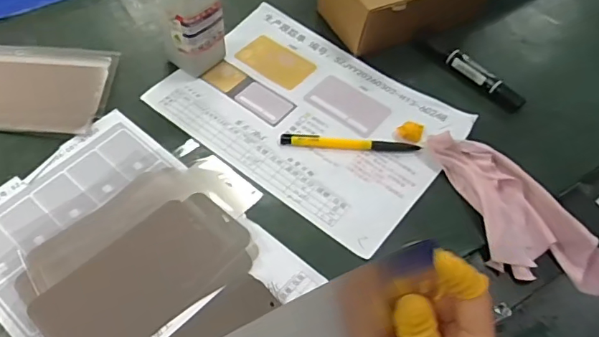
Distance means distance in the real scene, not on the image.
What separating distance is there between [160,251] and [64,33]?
12.43 inches

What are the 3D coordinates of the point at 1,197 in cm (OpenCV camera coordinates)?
(-28.0, 2.7, 43.0)

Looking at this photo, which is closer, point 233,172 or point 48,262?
point 48,262

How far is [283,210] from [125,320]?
0.560 feet

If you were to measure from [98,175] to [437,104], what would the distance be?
36.0cm

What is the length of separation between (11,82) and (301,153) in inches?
12.63

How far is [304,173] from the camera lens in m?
0.48

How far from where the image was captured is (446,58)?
0.58 metres

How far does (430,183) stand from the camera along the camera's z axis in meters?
0.49

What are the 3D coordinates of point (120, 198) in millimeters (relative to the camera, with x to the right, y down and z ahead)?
(-169, 28, 439)

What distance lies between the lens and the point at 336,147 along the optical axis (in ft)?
1.64

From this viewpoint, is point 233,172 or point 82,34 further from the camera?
point 82,34

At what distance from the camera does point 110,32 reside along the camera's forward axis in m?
0.56

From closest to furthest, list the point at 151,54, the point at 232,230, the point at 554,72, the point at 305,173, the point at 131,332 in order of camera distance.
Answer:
1. the point at 131,332
2. the point at 232,230
3. the point at 305,173
4. the point at 151,54
5. the point at 554,72

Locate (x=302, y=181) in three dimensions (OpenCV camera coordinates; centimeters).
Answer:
(0.1, 1.4, 47.7)

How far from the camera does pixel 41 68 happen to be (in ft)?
1.70

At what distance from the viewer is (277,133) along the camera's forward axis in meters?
0.50

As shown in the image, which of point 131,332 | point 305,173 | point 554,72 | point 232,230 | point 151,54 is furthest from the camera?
point 554,72

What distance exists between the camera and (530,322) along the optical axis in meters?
1.22

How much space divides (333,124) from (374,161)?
6.1 cm

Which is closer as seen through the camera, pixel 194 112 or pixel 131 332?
pixel 131 332

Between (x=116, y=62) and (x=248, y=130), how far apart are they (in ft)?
0.57

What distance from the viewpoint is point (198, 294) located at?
394 millimetres
